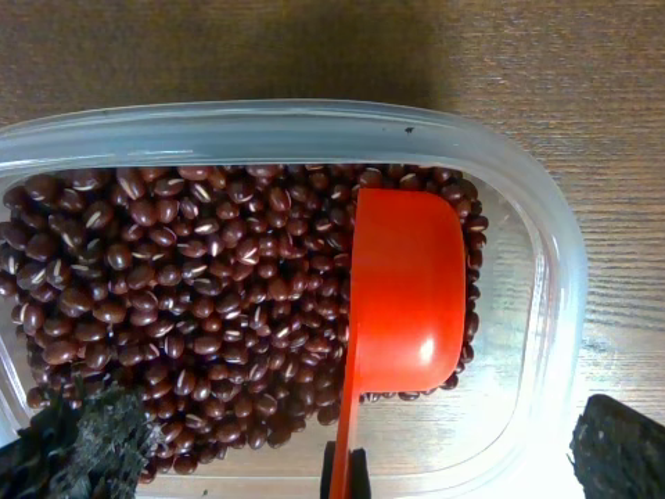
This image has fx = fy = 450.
- What's the lateral misalignment of the scoop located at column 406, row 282 relative to the jaws? Report lengths in centimetres. Number only. Positive means right.
= 1.0
- How far above or below the gripper's pointing line does the scoop sit in the in-hand camera? Report lengths in centimetres. Number only. Count down as positive.
= -1.7
- Compute the distance along the gripper's forward axis from the finger tips to the scoop. Report lengths in centimetres. Number only.
= 2.7
